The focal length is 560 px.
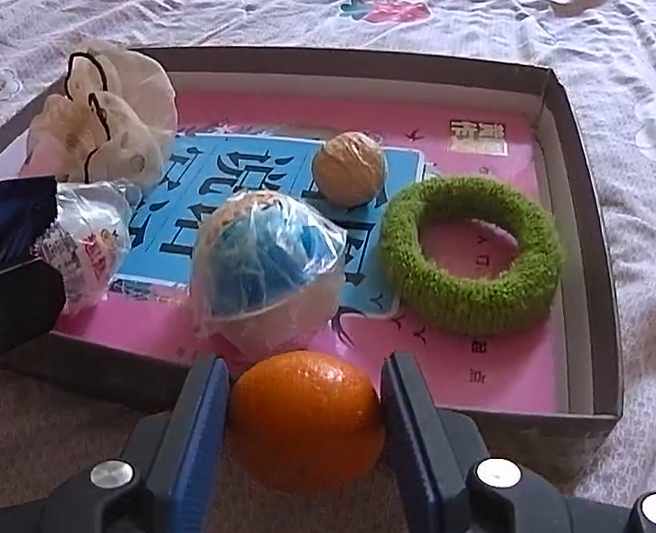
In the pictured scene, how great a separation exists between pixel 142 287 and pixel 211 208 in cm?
5.4

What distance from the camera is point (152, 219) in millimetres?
249

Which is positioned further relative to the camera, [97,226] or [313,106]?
[313,106]

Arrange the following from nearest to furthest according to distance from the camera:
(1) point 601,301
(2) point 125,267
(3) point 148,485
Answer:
1. (3) point 148,485
2. (1) point 601,301
3. (2) point 125,267

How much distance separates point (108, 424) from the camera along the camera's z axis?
0.179 metres

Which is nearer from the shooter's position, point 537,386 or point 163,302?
point 537,386

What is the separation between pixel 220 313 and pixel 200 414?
60mm

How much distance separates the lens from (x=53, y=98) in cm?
26.4

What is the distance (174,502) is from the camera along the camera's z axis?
2.94 inches

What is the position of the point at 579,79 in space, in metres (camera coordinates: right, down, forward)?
(0.176, -0.127, 0.342)

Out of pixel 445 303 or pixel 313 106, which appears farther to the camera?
pixel 313 106

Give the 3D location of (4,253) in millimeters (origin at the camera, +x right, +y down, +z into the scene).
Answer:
(-73, -2, 110)

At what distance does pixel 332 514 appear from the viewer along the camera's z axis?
157 mm

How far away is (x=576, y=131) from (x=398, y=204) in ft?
0.320

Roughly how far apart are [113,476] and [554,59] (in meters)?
0.395

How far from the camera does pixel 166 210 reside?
0.830 feet

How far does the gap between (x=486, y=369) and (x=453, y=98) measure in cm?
18.5

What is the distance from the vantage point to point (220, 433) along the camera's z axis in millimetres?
104

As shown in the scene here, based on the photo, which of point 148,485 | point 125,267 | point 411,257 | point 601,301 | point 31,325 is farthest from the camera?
point 125,267

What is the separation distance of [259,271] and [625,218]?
0.187m

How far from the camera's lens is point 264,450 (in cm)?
11.3

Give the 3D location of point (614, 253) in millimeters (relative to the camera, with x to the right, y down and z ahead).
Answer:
(129, -4, 225)

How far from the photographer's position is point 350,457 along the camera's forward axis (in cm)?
11.4
